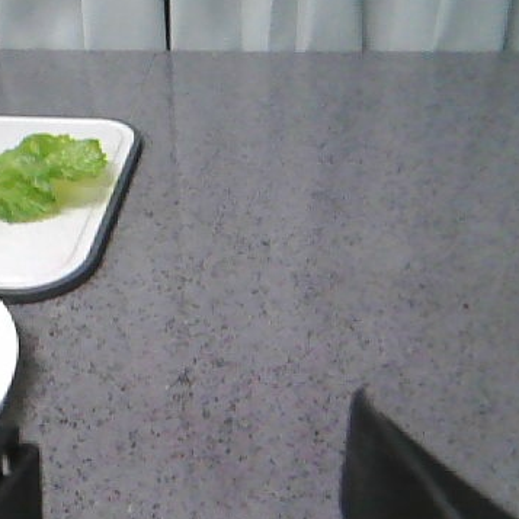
the lettuce sideways correction	4.3 inches to the left
forward gripper travel left to the lettuce	15.2 inches
